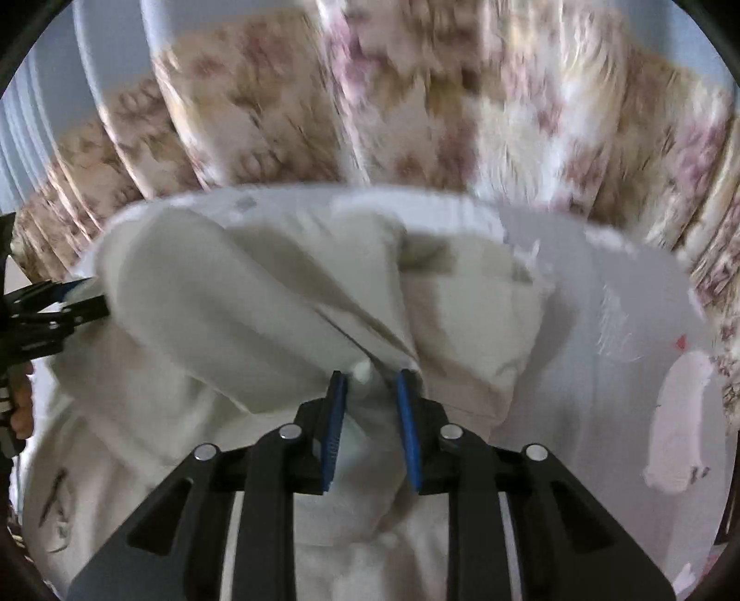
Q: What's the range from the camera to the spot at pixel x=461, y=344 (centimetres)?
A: 13.3 centimetres
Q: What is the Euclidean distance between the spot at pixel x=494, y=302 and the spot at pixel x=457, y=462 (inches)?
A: 3.7 inches
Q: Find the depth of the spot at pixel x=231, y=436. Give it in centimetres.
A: 12.0 centimetres
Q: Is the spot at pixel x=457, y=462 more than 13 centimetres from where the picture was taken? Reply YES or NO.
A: NO
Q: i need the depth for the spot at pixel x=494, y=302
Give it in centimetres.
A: 13.7 centimetres
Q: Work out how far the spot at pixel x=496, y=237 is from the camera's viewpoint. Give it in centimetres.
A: 23.5 centimetres
